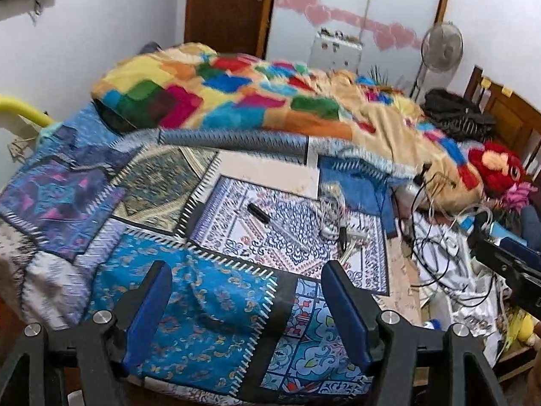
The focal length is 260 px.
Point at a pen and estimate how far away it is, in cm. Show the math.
Position in the image: (254, 210)
Endpoints: (247, 204), (308, 252)
Size in pixels = √((308 - 247)² + (252 - 204)²) = 78 px
Real size ≈ 12.6 cm
Distance from the camera = focal length × real size / size in pixels = 260 × 12.6 / 78 = 42.0 cm
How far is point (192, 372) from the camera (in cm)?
30.0
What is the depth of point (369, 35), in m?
1.675
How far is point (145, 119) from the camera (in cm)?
68.1
